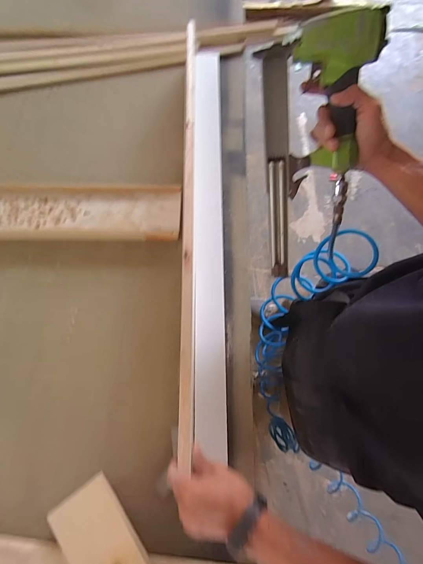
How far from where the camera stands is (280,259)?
527mm

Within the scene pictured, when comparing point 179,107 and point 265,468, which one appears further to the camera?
point 265,468

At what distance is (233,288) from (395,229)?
51.45 inches

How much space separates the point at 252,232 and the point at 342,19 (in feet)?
3.639

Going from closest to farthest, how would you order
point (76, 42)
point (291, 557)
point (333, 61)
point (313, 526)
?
1. point (291, 557)
2. point (333, 61)
3. point (76, 42)
4. point (313, 526)

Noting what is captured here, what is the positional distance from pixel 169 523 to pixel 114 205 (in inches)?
22.76

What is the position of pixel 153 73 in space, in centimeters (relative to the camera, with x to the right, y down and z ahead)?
(-14.5, -52.2, 76.3)

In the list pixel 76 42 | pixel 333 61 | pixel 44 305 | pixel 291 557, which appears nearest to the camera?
pixel 291 557

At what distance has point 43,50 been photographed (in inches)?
29.14

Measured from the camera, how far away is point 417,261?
0.387 m

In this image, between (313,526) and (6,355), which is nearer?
(6,355)

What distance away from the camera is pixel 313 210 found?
1.574m

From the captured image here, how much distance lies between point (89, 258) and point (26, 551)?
480mm

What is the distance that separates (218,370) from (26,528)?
1.269 feet

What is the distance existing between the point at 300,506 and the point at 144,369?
101.9 centimetres

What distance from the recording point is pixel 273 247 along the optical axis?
1.703 feet

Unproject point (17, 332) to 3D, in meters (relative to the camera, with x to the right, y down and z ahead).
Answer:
(-0.362, 0.094, 0.568)

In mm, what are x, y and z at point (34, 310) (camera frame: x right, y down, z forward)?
(-336, 53, 578)

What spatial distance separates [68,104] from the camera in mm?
798

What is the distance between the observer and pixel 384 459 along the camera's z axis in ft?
0.981

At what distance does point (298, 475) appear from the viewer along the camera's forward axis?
1203 mm

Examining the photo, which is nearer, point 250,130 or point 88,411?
point 88,411

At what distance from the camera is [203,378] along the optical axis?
0.532 metres
